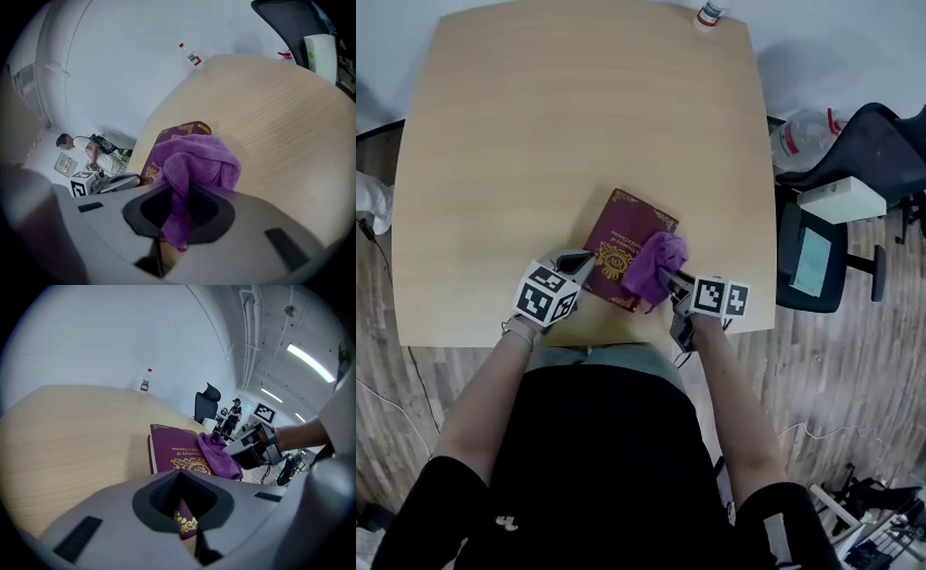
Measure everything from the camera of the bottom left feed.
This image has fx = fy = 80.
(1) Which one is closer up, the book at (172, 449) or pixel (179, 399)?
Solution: book at (172, 449)
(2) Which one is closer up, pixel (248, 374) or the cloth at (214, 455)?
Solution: cloth at (214, 455)
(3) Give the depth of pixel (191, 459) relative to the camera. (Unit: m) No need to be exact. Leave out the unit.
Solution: 0.15
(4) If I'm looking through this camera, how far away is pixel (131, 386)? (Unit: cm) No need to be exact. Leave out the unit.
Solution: 69
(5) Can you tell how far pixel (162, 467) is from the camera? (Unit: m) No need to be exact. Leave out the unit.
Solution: 0.12
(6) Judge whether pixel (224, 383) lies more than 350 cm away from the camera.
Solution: No.
